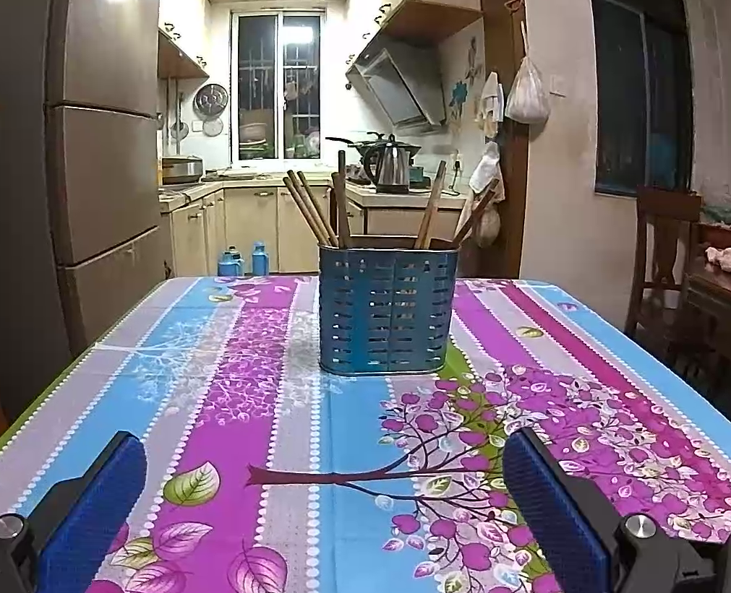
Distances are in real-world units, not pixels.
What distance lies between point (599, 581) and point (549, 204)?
5.909 ft

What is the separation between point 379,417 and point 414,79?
2.33 m

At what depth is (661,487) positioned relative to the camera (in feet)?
0.99

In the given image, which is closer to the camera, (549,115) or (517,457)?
(517,457)

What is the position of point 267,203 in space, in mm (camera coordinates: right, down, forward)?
(-720, -693, 3193)

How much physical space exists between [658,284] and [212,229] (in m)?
2.52

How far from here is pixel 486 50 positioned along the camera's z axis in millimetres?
1684

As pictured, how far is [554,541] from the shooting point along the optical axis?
0.264 feet

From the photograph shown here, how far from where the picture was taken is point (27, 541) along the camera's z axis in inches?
2.12

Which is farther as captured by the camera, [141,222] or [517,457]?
[141,222]

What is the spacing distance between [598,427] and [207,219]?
2501mm

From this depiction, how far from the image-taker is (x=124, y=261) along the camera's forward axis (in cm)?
104.0

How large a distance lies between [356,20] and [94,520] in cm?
326.5

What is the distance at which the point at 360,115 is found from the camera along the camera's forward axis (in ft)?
11.55

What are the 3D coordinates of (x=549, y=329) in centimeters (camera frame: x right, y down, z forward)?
(28.4, 5.0, 64.3)

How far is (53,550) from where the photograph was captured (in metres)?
0.06

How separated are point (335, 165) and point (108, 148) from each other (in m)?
2.80

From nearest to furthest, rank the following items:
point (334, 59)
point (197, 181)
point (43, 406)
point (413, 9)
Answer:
point (43, 406), point (413, 9), point (197, 181), point (334, 59)

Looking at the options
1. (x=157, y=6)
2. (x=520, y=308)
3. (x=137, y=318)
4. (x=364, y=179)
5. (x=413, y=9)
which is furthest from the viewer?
(x=364, y=179)

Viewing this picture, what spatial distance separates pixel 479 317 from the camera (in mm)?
678

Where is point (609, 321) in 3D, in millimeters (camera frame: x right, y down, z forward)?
(1174, 116, 1910)

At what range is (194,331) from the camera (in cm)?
58.9

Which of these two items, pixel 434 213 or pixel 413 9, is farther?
pixel 413 9
